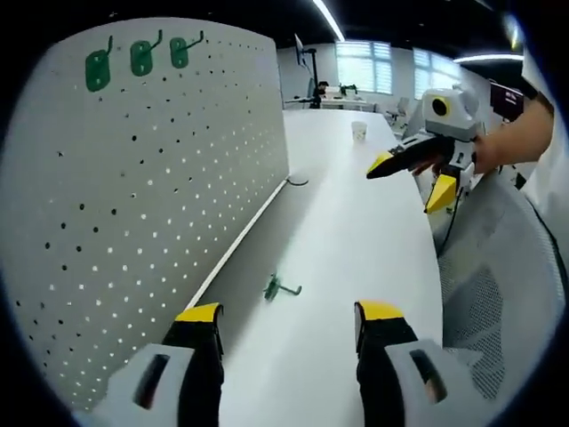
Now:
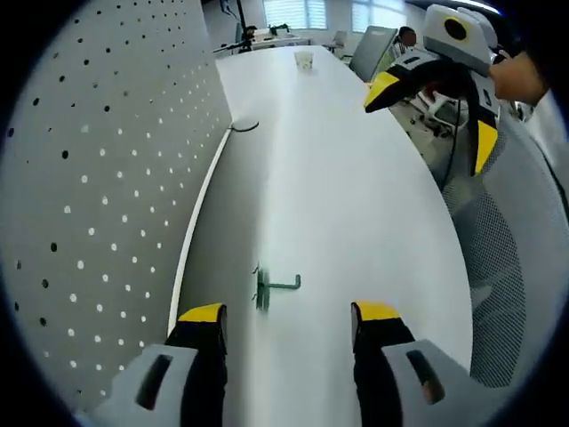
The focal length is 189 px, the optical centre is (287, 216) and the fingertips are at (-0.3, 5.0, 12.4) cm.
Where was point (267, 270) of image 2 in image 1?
[281, 275]
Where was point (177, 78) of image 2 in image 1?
[244, 125]
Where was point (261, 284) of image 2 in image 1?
[273, 283]
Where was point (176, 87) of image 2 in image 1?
[242, 132]
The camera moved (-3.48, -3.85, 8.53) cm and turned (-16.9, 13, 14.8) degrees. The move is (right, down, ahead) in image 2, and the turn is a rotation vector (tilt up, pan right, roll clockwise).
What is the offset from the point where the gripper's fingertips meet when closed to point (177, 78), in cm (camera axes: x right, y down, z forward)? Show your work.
In image 1: (244, 125)
Lens distortion: too large to triangulate
Estimated depth ~ 15.1 cm
Right of the camera ~ -13.2 cm
Down from the camera ~ -16.6 cm
From the fingertips = (right, down, depth) - fingertips = (-13.2, -16.6, 15.1) - (-0.3, 5.0, 12.4) = (-12.9, -21.6, 2.7) cm
Between the fingers? no
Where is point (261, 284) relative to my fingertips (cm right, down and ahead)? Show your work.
In image 1: (273, 283)
Lens distortion: small
Corrected for the turn = (273, 283) rotated by (16.9, -13, -14.8) degrees = (241, 233)
Shift in y = 233 - 284 = -51 px
Pixels from centre = 233 - 216 = 17 px
Depth = (focal length * move down - pixels from centre * move ahead) / shift = (189 * (-3.85) - 17 * 8.53) / (-51) = (-727.65 - 145.01) / (-51) = -872.66 / (-51) = 17.1 cm
Right of the camera ~ -2.5 cm
Down from the camera ~ 6.5 cm
From the fingertips = (right, down, depth) - fingertips = (-2.5, 6.5, 17.1) - (-0.3, 5.0, 12.4) = (-2.2, 1.5, 4.7) cm
Between the fingers? no
